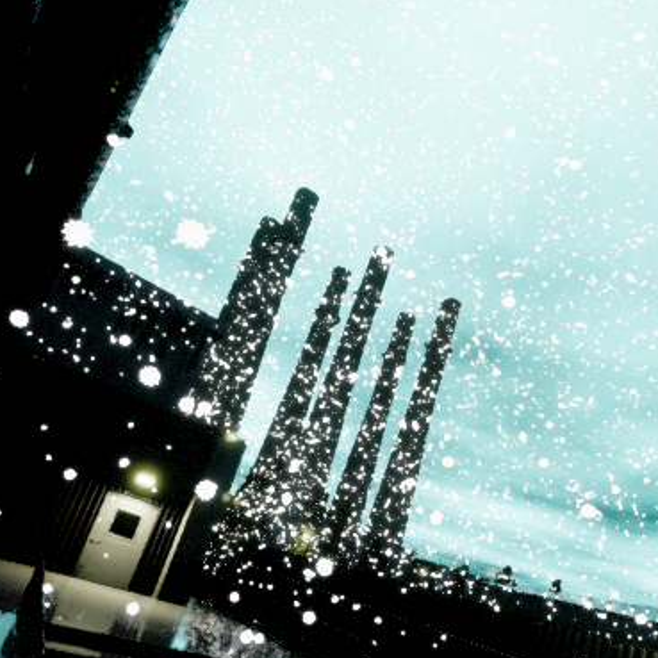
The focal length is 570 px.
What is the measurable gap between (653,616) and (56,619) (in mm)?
50199

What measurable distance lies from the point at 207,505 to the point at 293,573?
33.4 ft

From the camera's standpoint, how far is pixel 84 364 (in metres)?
31.3

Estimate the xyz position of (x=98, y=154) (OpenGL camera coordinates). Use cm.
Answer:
(-363, 266, -991)

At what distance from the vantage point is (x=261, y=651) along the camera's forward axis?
11862mm

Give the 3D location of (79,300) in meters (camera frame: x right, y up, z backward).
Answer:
(-13.26, 1.21, -31.94)

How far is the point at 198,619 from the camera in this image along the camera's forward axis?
13.9 meters

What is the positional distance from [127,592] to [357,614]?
364 inches

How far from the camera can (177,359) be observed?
3403cm

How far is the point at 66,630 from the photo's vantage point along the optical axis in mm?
8613

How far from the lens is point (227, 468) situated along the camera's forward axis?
17.2 m

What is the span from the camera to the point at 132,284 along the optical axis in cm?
3249

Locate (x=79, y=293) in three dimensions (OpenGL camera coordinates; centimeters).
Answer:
(-1325, 158, -3198)

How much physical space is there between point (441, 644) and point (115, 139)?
53.0 ft

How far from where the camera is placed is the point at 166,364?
3363 centimetres

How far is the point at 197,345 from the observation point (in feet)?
113
